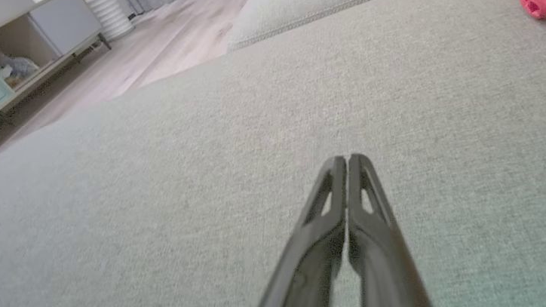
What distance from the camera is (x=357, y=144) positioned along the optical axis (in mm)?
216

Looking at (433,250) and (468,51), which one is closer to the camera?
(433,250)

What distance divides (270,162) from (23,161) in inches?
14.93

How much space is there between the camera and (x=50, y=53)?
8.639 ft

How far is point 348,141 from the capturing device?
0.22 m

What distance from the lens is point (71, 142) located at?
455 mm

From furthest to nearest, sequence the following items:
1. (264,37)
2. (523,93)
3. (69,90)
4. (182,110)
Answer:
(69,90), (264,37), (182,110), (523,93)

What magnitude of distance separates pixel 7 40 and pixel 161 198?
9.546 feet

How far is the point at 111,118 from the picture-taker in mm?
454

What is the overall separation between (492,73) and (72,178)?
0.36 m

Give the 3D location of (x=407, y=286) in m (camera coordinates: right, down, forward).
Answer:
(0.023, 0.023, 0.061)

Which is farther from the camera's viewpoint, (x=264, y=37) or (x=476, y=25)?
(x=264, y=37)

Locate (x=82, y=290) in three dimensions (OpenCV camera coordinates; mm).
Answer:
(-112, 82, 248)

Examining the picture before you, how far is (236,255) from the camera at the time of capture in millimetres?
206

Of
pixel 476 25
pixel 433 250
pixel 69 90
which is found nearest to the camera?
pixel 433 250

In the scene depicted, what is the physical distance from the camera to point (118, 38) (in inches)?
128.44

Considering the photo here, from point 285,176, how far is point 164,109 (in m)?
0.21

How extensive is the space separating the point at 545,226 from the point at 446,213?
41 mm

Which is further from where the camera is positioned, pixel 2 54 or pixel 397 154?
pixel 2 54

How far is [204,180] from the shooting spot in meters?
0.26

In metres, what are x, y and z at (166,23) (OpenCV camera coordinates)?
(-0.806, -1.008, 3.007)

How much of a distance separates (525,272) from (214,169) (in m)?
0.20

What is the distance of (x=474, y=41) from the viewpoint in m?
0.24
